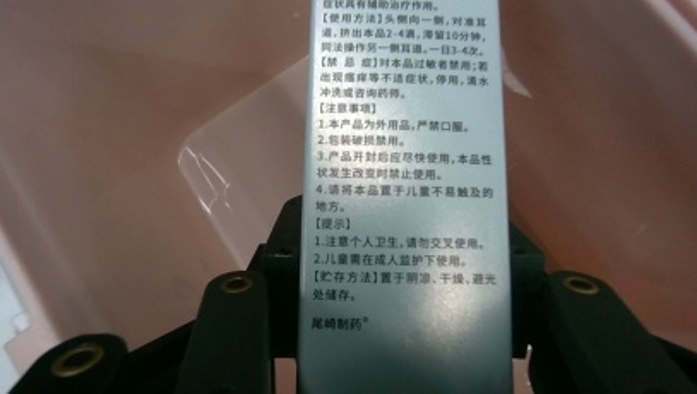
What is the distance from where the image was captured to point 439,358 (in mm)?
68

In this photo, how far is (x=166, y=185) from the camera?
20.0cm

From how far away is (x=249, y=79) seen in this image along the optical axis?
0.680 ft

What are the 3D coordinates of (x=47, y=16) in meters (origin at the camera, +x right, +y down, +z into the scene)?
(-0.097, -0.058, 0.120)

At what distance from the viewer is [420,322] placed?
6.9cm

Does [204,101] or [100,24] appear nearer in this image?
[100,24]

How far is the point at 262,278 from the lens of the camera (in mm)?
74

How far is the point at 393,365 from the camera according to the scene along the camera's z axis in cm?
6.7

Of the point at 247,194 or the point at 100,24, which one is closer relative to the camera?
the point at 100,24

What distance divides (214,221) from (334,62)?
158mm

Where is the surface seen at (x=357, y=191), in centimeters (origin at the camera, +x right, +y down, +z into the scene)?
(0.2, -0.1, 7.3)

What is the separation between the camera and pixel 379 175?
0.240ft

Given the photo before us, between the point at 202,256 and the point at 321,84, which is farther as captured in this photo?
the point at 202,256

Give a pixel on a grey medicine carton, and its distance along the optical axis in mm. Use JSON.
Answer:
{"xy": [405, 191], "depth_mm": 73}

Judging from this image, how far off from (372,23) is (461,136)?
0.030 m

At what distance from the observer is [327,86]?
76 mm

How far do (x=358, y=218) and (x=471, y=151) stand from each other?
0.086 ft

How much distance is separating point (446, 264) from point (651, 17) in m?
0.084
